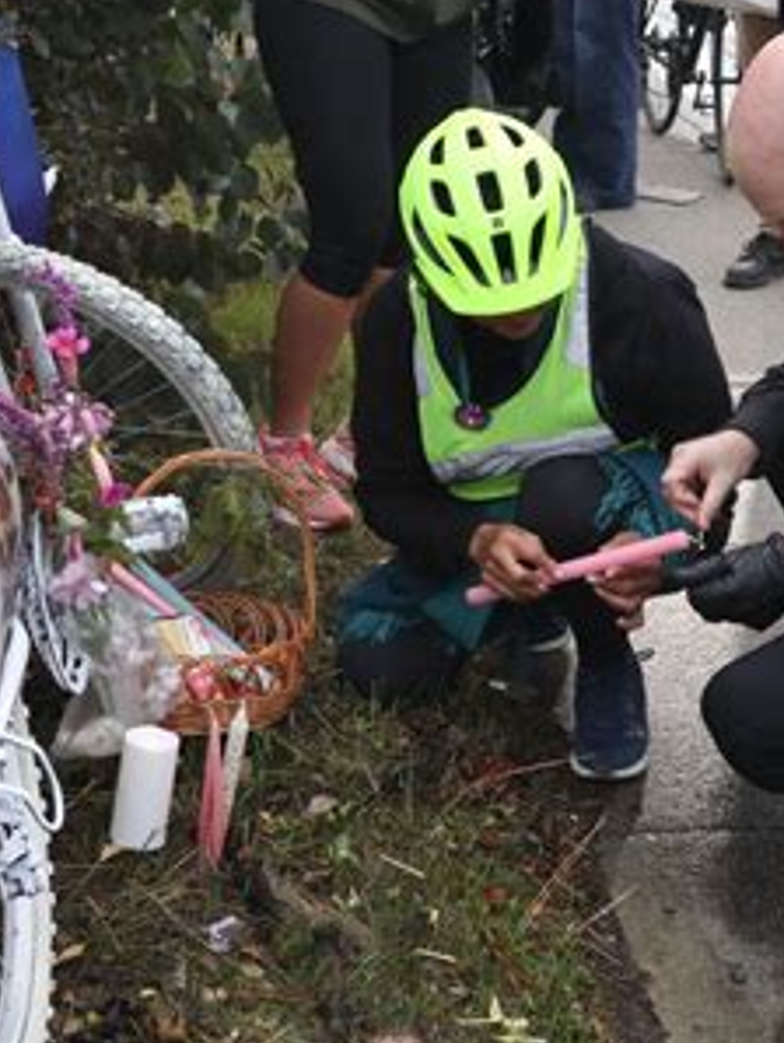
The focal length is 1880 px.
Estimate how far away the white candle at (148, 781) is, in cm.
274.0
